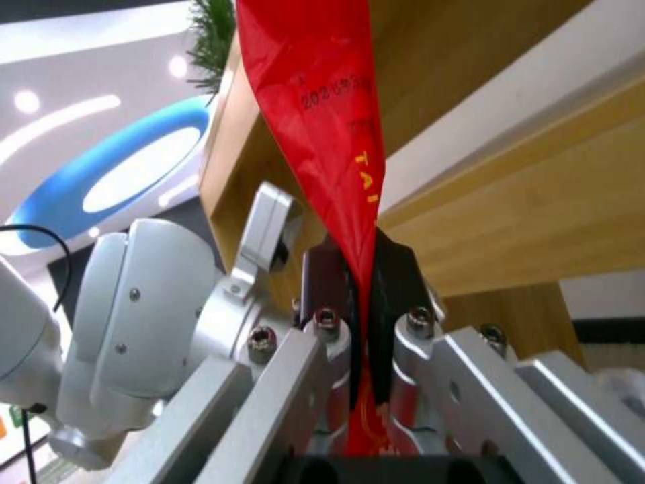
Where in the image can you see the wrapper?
[323,127]

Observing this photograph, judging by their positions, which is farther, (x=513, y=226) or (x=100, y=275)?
(x=513, y=226)

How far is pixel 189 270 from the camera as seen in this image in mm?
228

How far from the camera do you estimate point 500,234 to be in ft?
0.954

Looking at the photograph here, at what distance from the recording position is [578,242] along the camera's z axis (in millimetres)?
243

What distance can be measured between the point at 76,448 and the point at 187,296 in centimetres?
33.1

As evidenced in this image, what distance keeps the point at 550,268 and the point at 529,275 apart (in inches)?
0.71

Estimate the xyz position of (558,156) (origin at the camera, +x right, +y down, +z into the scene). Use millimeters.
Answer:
(173, -47, 238)

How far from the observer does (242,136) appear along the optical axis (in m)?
0.560

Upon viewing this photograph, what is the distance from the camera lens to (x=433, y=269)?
0.366 m

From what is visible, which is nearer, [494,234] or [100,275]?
[100,275]

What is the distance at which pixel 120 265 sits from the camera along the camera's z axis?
21.6 cm

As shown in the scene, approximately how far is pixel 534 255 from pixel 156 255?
0.294m

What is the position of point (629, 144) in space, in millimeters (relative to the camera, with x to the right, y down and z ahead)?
(193, -47, 205)

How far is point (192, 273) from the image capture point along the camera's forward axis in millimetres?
229

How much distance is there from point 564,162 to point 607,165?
2.5 centimetres

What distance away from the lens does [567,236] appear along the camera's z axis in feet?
0.813
